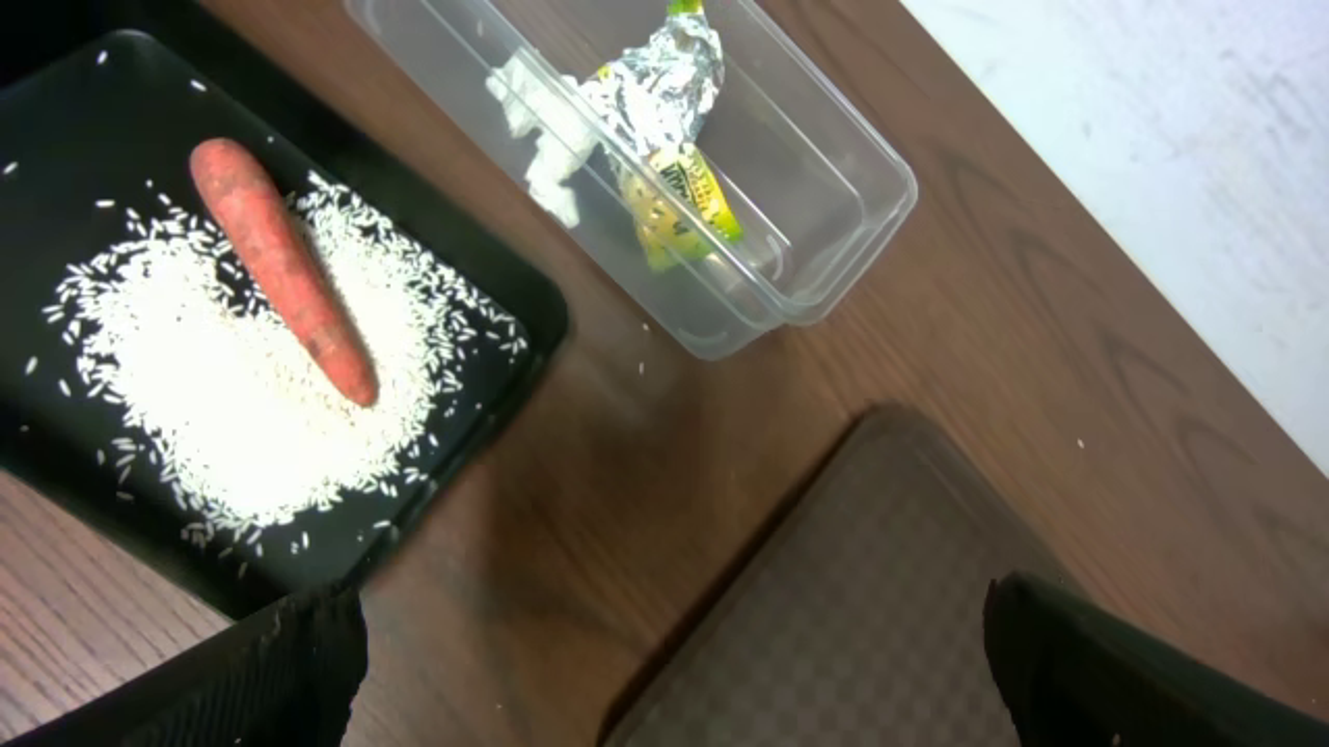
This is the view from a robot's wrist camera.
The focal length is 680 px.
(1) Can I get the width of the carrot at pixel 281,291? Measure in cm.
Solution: 2.7cm.
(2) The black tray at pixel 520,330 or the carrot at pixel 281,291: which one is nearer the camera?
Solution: The carrot.
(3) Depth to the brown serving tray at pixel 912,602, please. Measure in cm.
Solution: 38.9cm.
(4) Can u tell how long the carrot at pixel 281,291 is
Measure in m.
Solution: 0.134m.
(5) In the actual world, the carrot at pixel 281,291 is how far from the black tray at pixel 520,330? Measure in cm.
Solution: 10.8cm.
